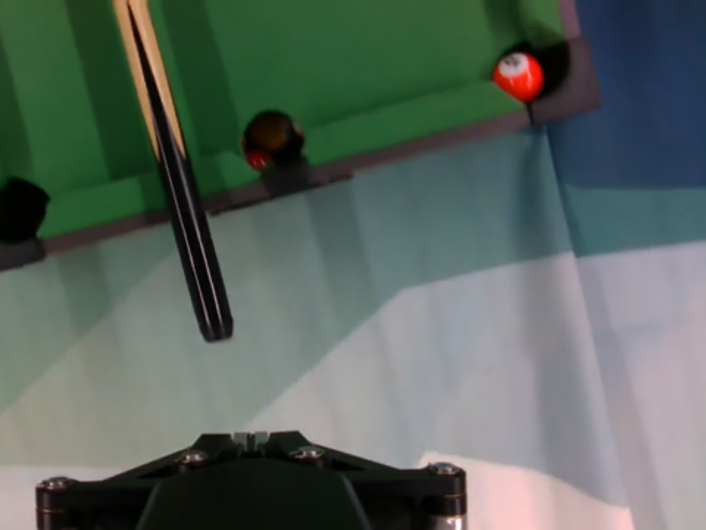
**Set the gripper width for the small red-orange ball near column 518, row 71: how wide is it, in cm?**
2.8 cm

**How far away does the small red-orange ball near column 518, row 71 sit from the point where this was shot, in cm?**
36.2 cm

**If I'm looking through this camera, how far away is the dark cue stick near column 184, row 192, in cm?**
33.9 cm

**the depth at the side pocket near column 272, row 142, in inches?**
15.8 in

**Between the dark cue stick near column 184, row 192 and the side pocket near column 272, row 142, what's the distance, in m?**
0.087 m

